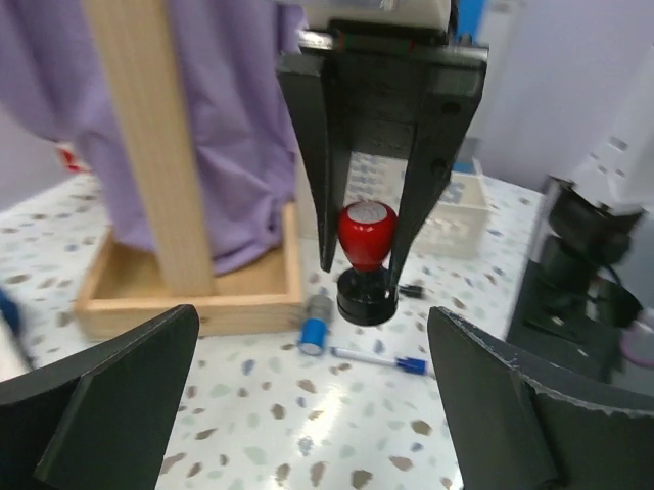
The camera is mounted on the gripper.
The surface at x=483, y=196 nearer to the lens than the stamp at x=366, y=230? True or false?
=> False
The surface at x=244, y=243 nearer to the lens than the surface at x=90, y=39? True or false?
=> False
The surface at x=16, y=224 nearer to the lens than the surface at x=271, y=352? True or false?
=> False
The surface at x=196, y=296 nearer to the lens than the surface at x=359, y=128? True or false?
=> False
If you measured straight from the stamp at x=366, y=230 to the surface at x=16, y=224 with a ruler, what would you get in millimetres? No need to be exact.
=> ~594 millimetres
